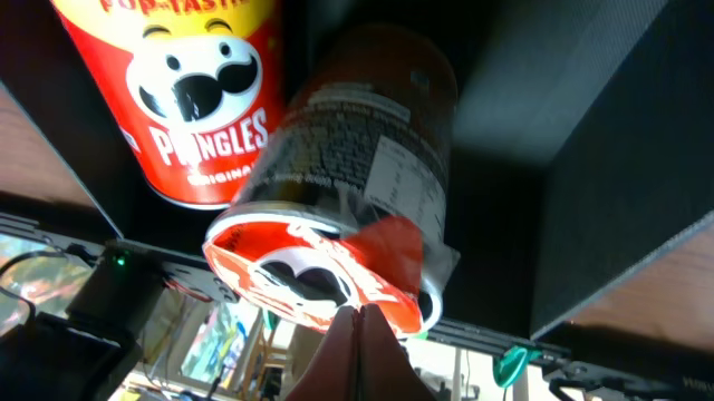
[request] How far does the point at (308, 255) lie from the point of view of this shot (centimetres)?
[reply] 9.7
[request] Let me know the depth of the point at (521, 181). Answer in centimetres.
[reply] 18.9
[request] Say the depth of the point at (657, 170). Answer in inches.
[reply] 3.9
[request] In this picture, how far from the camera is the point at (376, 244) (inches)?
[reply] 3.4
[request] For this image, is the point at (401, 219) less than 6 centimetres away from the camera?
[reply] nope
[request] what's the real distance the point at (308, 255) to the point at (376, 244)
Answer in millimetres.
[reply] 21
